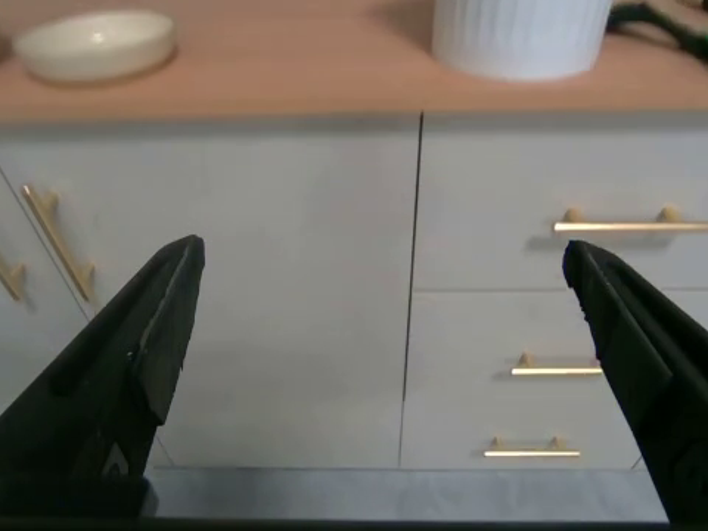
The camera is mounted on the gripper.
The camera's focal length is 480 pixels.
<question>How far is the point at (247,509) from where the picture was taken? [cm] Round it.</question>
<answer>About 85cm</answer>
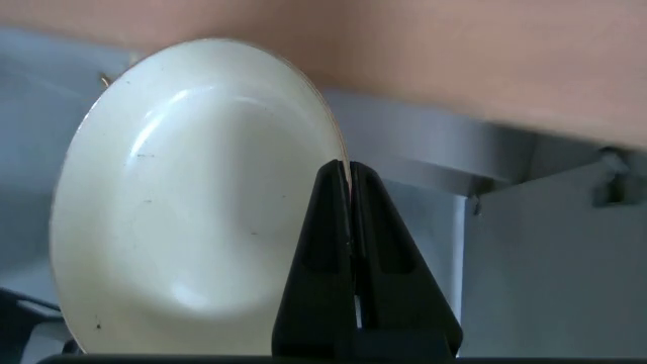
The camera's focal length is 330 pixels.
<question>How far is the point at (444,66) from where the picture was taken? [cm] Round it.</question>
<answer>About 17cm</answer>
